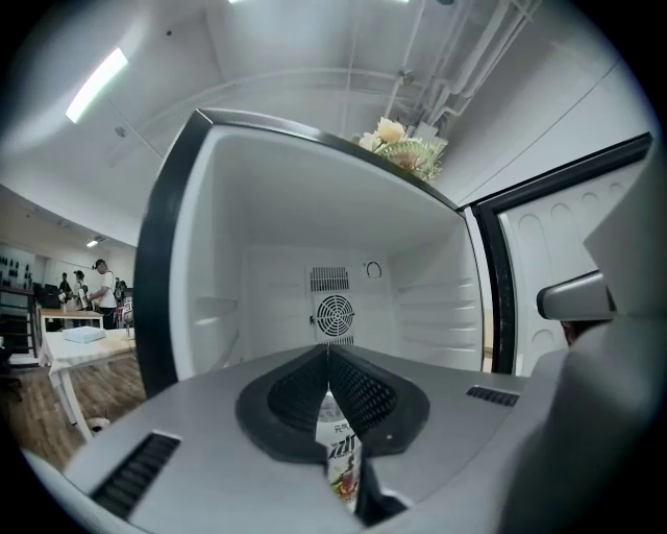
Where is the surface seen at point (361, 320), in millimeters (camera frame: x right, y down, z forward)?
(63, 118, 330)

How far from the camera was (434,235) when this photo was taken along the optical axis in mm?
274

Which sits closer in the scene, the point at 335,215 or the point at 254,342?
the point at 335,215

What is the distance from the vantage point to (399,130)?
154 mm

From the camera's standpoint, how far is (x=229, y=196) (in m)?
0.111

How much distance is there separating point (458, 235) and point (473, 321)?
15.9 centimetres

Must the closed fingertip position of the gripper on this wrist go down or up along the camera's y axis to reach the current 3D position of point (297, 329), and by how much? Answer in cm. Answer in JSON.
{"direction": "down", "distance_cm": 5.8}

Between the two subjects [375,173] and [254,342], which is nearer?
[375,173]

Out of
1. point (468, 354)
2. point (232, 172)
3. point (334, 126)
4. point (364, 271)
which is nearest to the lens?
point (232, 172)

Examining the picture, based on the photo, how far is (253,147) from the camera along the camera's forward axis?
8.7 centimetres

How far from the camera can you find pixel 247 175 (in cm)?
10.6

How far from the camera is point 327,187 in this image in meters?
0.140

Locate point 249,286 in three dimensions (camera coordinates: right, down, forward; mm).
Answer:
(-139, 32, 245)

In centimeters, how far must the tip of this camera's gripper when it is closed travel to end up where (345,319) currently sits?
21.0

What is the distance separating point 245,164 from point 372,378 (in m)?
0.155

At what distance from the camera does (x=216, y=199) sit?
0.088 m

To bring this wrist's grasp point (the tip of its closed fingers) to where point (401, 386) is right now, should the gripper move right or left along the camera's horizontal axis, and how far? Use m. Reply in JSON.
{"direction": "right", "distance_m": 0.020}

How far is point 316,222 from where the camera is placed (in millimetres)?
207

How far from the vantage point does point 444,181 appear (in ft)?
6.628

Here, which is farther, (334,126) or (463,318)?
(334,126)

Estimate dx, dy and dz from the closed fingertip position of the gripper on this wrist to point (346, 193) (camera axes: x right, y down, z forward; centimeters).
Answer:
(0.7, -12.9, 4.3)

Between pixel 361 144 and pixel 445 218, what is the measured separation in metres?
0.176

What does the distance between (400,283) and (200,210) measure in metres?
0.385

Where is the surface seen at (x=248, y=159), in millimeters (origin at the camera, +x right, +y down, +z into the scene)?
(-60, -78, 93)

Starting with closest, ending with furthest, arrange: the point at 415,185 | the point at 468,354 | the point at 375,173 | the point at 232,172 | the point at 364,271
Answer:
1. the point at 232,172
2. the point at 375,173
3. the point at 415,185
4. the point at 468,354
5. the point at 364,271

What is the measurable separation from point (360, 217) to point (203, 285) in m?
0.188

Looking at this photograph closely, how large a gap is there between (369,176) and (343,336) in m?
0.282
